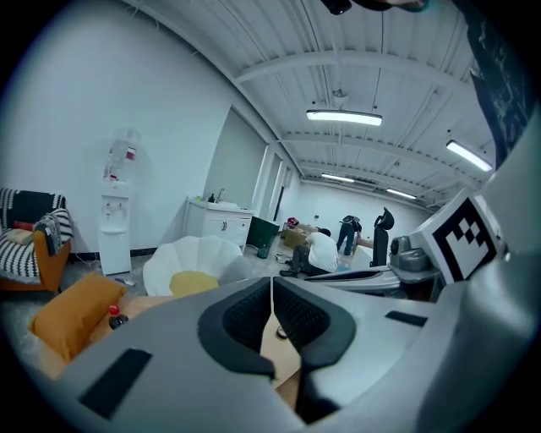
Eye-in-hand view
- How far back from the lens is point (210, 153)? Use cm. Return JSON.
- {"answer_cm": 166}
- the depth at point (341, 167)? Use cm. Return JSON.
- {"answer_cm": 377}
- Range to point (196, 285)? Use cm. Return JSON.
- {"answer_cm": 84}
